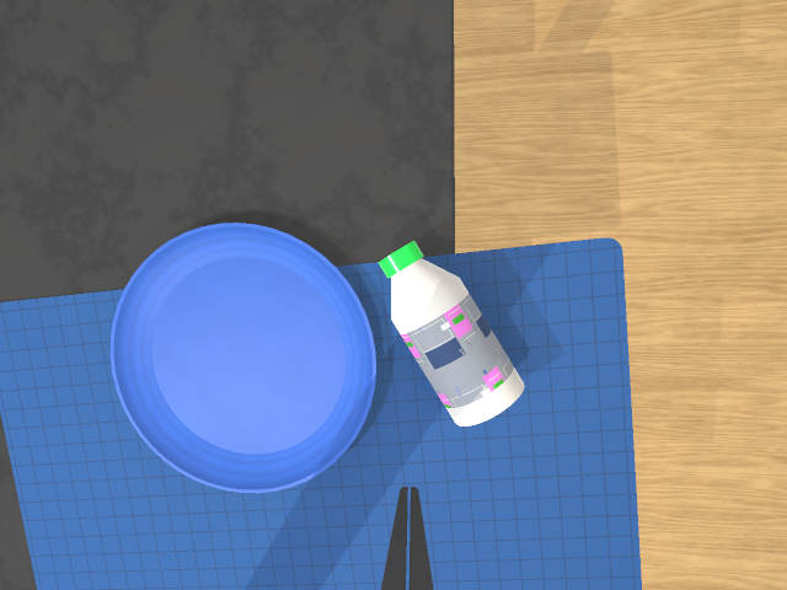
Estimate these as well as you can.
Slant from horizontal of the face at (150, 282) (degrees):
30
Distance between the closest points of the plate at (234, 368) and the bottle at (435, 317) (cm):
2.1
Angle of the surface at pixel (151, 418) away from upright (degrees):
61
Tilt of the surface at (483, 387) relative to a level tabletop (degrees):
10
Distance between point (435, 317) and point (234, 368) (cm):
18.2
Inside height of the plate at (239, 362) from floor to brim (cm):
1.4
